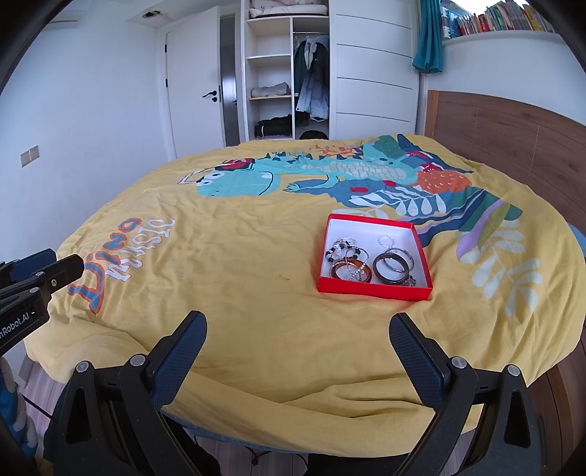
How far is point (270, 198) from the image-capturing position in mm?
670

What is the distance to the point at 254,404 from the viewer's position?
0.199m

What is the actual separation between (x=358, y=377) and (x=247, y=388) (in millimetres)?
147

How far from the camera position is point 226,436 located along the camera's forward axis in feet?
0.544

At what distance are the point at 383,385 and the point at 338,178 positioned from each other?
2.283ft

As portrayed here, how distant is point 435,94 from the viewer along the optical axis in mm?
1073

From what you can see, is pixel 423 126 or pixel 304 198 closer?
pixel 304 198

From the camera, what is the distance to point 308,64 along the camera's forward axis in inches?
53.95

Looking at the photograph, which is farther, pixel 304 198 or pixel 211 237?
pixel 304 198

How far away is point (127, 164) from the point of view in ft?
5.138

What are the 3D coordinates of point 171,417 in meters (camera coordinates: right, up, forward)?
(-0.138, -0.184, 0.167)

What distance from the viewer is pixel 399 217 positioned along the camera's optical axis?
557 millimetres

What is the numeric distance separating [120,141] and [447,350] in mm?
2443

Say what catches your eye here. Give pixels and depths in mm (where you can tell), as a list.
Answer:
- brown headboard (513, 128)
- yellow dinosaur bedspread (227, 264): 438 mm
- shallow red box (374, 291): 357 mm
- open wardrobe (286, 73)

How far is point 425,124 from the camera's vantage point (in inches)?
54.37

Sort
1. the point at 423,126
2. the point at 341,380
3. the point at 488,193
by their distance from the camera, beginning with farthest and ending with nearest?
the point at 423,126 → the point at 488,193 → the point at 341,380

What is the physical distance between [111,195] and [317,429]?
7.116ft

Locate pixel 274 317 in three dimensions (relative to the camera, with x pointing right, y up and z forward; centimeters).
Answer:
(-3.6, -10.4, 33.6)
